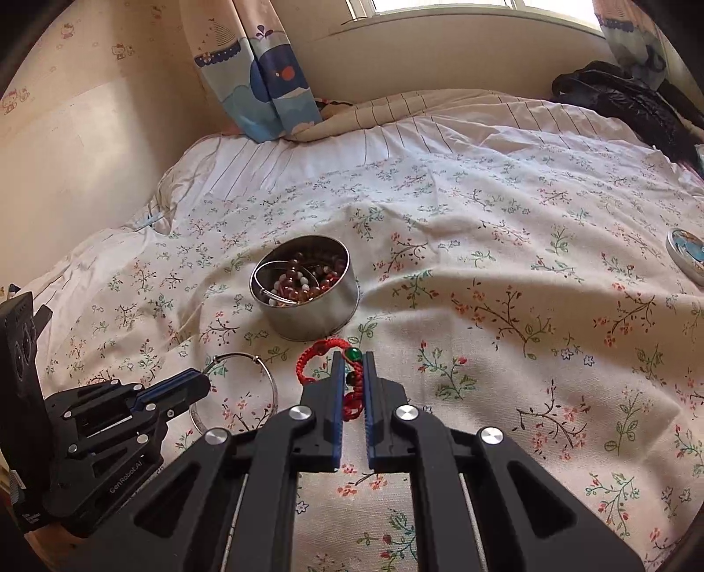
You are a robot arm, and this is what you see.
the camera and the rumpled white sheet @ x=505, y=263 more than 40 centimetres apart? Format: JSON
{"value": false}
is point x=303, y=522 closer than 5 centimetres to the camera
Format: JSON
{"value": false}
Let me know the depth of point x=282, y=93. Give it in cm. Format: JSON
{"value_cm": 73.2}
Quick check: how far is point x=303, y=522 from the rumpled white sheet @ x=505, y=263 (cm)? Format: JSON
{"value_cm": 23.9}
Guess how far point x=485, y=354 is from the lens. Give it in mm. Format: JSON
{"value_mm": 166}
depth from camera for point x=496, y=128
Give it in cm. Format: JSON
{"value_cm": 46.0}
